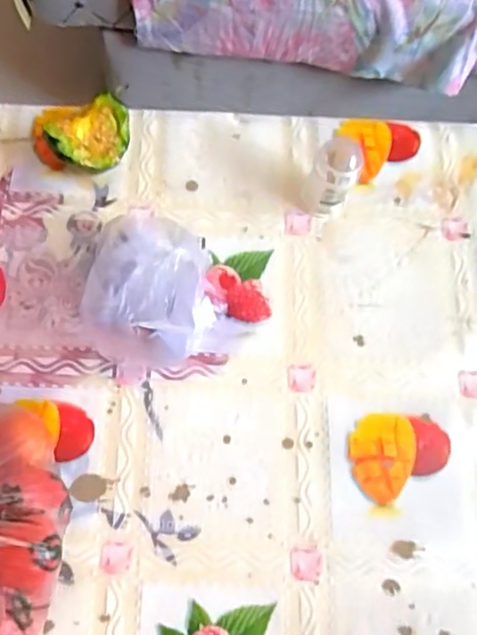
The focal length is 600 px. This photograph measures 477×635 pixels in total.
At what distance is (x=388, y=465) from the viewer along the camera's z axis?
507 mm

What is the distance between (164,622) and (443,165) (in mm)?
492

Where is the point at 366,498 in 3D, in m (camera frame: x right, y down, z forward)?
(0.104, 0.147, 0.498)

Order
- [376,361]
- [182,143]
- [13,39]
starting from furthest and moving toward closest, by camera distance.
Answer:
[13,39]
[182,143]
[376,361]

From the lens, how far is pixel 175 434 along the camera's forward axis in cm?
50.4

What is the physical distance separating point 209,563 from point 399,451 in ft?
0.593

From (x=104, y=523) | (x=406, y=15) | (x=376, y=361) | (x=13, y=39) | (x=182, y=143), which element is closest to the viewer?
(x=104, y=523)

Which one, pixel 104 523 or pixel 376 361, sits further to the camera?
pixel 376 361

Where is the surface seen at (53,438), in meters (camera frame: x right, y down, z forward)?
(-0.149, 0.098, 0.476)

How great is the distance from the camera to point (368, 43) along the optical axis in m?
0.853

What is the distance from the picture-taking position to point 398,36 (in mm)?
834

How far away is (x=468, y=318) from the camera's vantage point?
560mm

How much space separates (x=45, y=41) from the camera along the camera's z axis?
1.648 m

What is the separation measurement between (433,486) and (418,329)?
13.7 cm

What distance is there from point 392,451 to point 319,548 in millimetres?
100

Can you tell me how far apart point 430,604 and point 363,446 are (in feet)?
0.418

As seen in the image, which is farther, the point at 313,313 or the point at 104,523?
the point at 313,313

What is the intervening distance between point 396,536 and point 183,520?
17.1 cm

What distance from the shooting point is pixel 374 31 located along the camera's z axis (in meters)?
0.837

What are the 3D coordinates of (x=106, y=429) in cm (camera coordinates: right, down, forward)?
(-11.0, 9.4, 49.7)

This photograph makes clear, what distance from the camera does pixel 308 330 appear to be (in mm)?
545

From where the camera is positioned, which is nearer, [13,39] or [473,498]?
[473,498]

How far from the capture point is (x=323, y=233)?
57.9 centimetres
